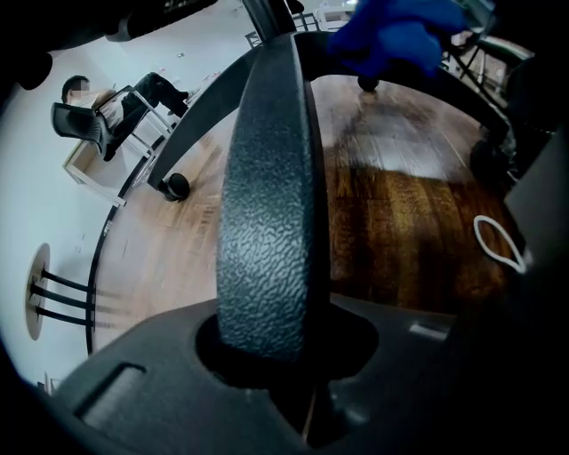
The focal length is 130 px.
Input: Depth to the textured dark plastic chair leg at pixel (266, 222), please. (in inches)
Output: 3.1in
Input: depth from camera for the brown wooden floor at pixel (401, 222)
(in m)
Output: 0.117m
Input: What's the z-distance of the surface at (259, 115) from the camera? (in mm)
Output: 92mm
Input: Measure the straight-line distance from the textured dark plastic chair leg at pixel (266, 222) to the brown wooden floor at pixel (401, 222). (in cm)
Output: 14.3cm
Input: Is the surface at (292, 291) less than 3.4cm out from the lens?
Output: No
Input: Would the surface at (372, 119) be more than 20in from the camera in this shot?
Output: No
